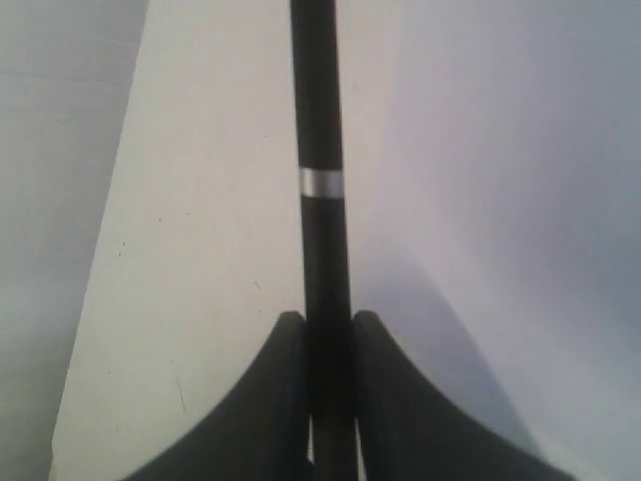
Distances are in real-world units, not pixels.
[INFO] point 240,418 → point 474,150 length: 4in
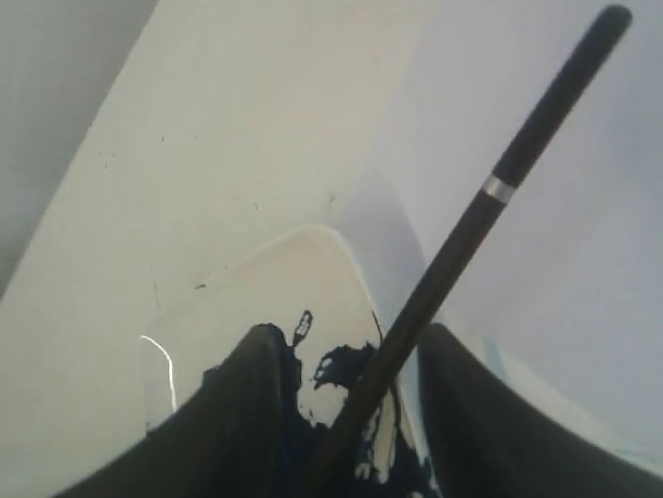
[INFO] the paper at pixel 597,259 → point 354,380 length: 5in
